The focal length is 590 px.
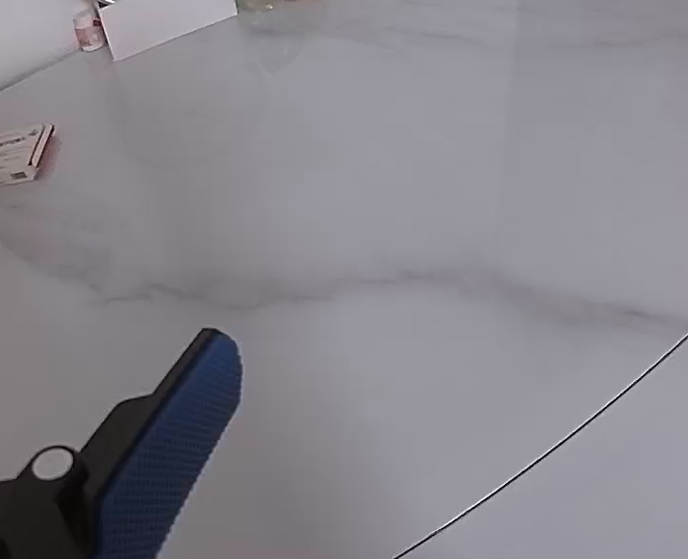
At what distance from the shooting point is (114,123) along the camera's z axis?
2.163 ft

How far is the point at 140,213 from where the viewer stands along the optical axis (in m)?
0.564

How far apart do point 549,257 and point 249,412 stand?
273 mm

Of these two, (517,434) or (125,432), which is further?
(517,434)

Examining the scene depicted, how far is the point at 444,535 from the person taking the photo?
359 millimetres

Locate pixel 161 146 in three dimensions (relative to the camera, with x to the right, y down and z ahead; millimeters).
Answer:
(-206, -137, 622)

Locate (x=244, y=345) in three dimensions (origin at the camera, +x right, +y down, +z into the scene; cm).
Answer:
(-7.9, 5.3, 46.3)

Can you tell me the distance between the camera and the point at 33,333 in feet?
1.614

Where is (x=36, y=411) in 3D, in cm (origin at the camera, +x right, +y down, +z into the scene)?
(-26.4, 11.8, 44.5)

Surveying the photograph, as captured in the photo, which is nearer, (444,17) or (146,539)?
(146,539)

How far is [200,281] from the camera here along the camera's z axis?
506 millimetres

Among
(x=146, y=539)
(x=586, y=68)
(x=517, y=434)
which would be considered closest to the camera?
(x=146, y=539)

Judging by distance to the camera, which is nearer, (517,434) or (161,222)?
(517,434)

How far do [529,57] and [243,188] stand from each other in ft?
1.226

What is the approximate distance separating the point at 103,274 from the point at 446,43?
482mm

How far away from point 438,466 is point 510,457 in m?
0.049

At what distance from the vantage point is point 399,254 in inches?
19.58

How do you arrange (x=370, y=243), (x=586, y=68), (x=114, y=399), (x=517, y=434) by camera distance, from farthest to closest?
(x=586, y=68) > (x=370, y=243) > (x=114, y=399) > (x=517, y=434)

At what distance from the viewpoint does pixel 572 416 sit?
0.392m

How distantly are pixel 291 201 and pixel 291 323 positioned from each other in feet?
0.437

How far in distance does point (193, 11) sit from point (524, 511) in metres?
0.728

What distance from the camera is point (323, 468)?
0.398 m

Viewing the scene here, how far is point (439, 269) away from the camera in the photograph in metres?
0.483
